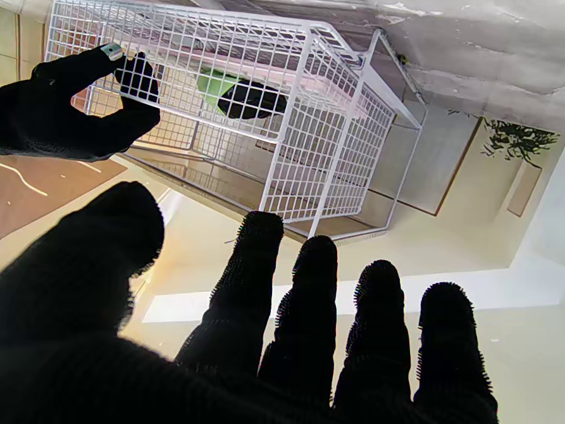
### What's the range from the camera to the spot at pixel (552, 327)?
41.3 centimetres

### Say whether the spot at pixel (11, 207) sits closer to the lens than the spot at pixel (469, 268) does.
No

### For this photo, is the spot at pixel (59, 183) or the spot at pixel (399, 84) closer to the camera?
The spot at pixel (399, 84)

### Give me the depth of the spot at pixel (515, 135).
45.6 centimetres

